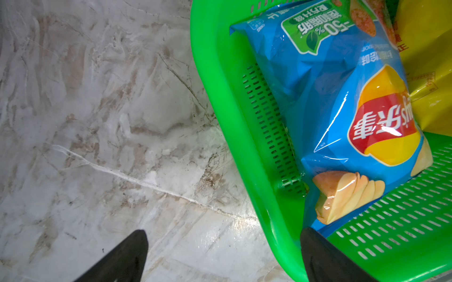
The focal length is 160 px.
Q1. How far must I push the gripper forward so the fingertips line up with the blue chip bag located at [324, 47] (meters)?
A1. 0.072 m

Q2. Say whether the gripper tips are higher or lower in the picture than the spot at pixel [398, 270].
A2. higher

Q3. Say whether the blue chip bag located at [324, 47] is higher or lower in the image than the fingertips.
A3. higher

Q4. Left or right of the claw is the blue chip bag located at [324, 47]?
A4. right

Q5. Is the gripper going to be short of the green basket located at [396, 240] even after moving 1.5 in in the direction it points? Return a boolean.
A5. false

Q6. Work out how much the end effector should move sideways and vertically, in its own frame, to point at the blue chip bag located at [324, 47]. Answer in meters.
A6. right by 0.074 m; up by 0.095 m

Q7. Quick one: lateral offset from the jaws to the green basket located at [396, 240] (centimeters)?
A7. right by 15.2 cm

